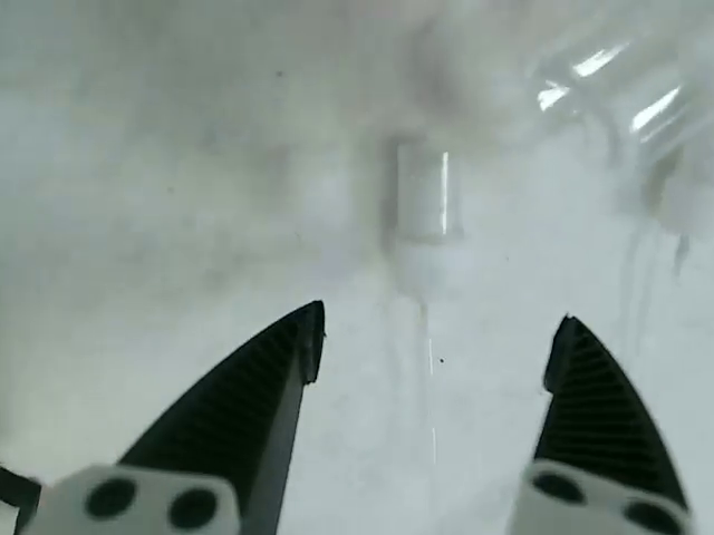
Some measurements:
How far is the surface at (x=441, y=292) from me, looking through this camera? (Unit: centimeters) It's roughly 17.2 cm from the lens.
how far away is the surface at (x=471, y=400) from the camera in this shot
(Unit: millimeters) Its depth is about 188 mm.
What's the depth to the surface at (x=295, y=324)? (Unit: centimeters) Its depth is about 12.7 cm.
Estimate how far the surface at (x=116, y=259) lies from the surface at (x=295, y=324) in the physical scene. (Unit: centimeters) They're about 6.4 cm apart.
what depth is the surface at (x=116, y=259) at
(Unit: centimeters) About 15.1 cm.
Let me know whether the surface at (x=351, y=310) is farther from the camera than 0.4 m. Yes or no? No
